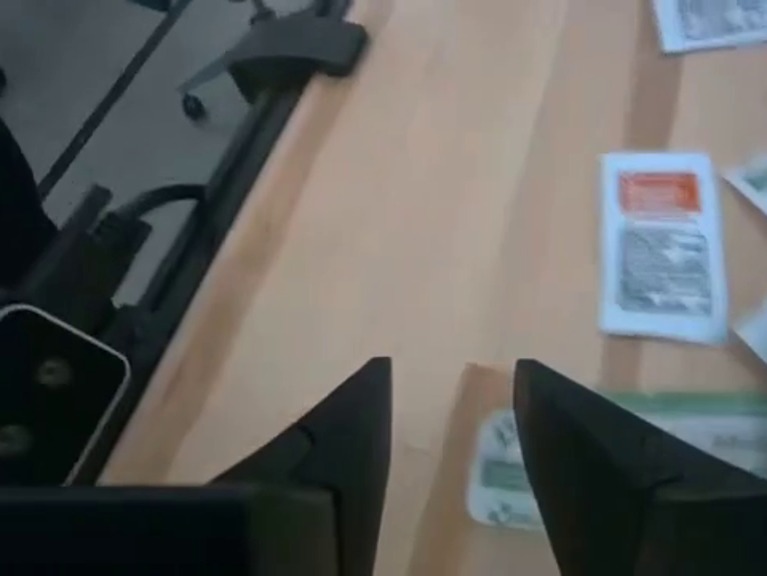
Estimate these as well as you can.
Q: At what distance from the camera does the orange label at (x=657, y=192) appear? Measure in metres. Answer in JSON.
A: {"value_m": 0.154}
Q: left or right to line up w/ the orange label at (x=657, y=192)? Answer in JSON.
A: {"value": "right"}
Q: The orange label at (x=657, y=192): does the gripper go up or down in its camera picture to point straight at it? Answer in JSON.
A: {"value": "up"}
